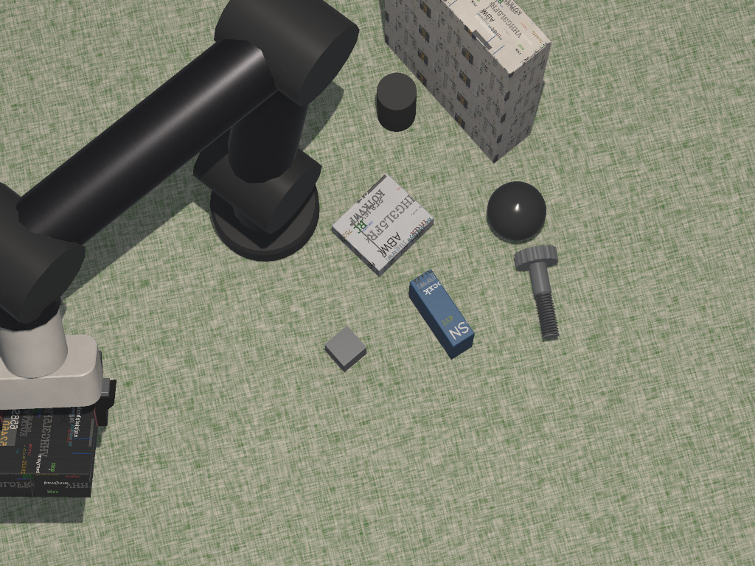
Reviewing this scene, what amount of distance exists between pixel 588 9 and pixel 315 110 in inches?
13.51

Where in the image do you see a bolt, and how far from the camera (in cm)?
(540,284), 205.0 cm

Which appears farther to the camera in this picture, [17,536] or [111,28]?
[111,28]

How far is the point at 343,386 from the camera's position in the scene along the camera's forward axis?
2056 mm

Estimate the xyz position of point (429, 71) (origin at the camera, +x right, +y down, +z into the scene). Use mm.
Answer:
(58, -239, 2082)

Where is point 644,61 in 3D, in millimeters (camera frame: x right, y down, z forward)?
(311, -258, 2151)

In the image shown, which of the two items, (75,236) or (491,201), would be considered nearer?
(75,236)

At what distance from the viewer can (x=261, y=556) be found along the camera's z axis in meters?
2.009

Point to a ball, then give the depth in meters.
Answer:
[516,211], 2.038 meters

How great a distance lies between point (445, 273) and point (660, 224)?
251mm

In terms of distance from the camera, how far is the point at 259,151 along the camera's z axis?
73.36 inches

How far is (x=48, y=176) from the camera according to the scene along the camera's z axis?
1.735 meters

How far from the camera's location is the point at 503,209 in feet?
6.700

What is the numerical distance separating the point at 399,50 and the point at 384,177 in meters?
0.155

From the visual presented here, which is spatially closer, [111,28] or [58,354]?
[58,354]

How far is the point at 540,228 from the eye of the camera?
2066 millimetres

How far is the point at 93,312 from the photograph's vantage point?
2078 millimetres

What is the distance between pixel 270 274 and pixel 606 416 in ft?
1.337

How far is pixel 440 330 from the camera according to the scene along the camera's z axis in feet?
6.604
